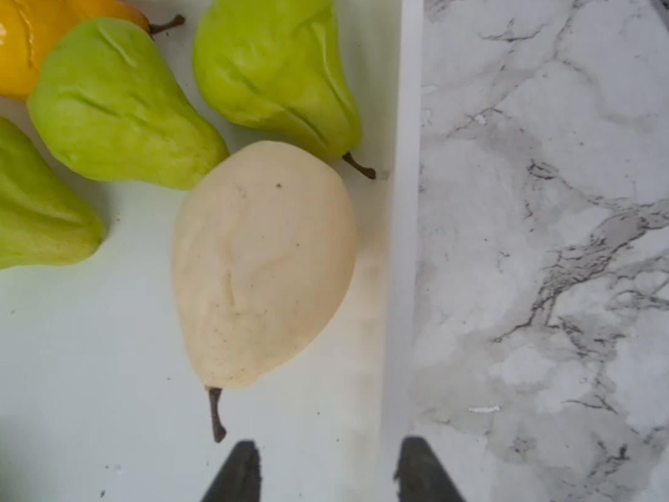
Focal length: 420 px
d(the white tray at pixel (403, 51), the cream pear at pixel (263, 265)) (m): 0.085
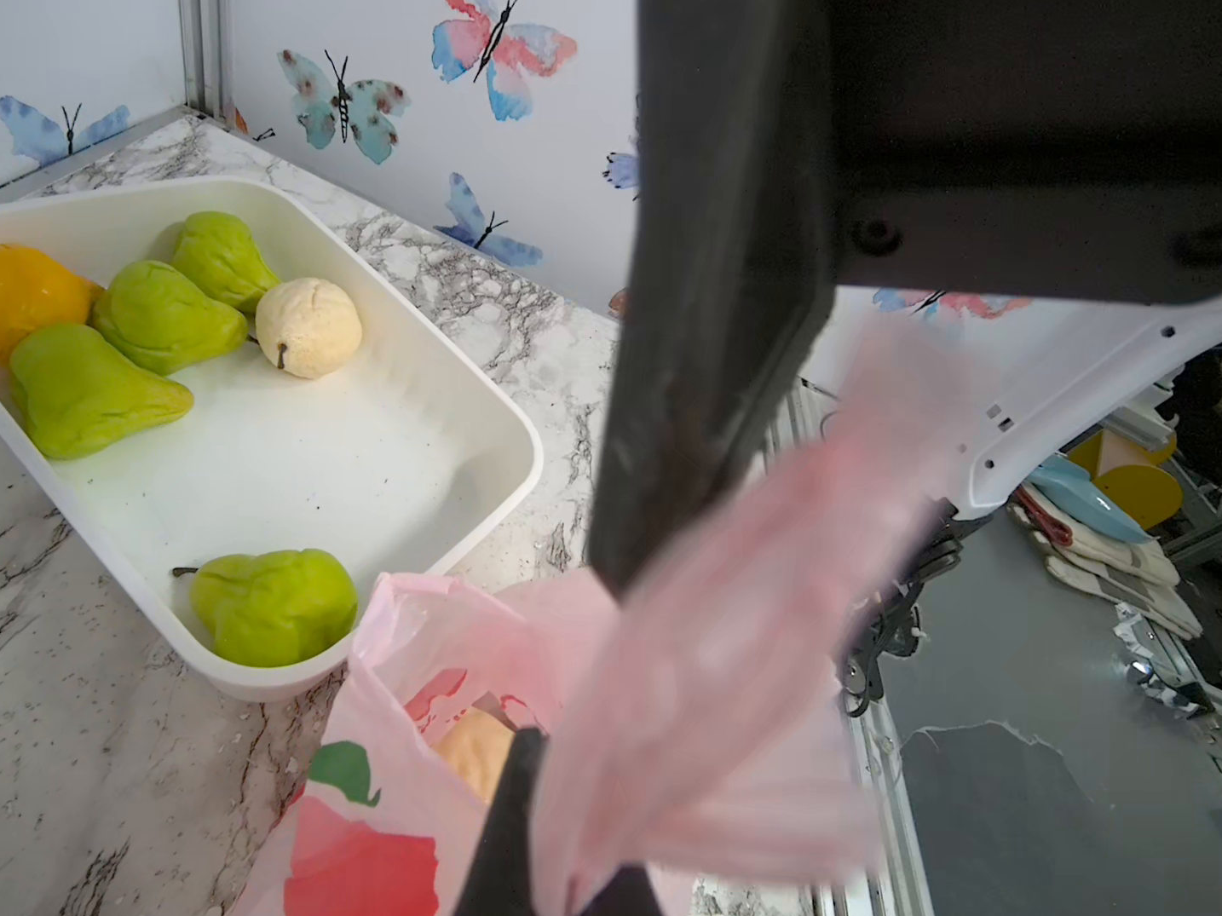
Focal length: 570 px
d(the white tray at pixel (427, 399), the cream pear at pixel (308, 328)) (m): 0.100
